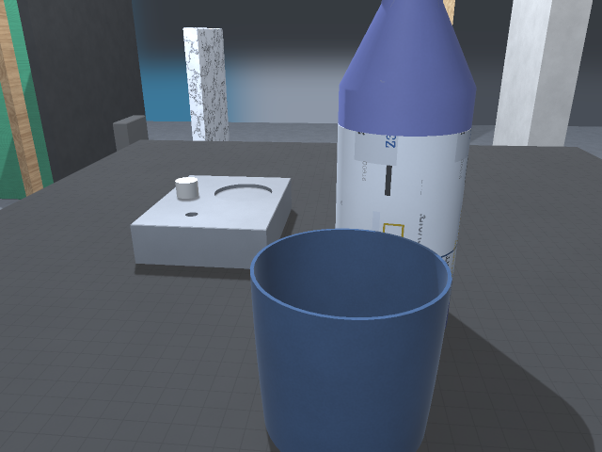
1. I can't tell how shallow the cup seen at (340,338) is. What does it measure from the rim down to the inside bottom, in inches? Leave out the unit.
2
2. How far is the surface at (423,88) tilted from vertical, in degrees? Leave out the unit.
27
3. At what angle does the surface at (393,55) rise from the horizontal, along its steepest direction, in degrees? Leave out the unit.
63
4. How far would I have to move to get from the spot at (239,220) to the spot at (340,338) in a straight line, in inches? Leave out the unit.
7
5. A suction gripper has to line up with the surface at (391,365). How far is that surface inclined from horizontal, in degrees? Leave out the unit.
88
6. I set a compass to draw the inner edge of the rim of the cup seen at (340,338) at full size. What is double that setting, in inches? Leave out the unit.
3
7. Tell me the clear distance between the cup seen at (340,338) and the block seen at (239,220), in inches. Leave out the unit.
4
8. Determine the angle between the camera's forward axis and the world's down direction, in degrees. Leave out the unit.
68
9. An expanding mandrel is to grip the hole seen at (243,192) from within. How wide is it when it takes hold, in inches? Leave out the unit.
2
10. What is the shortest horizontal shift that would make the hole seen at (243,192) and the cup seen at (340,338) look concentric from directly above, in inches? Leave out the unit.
8
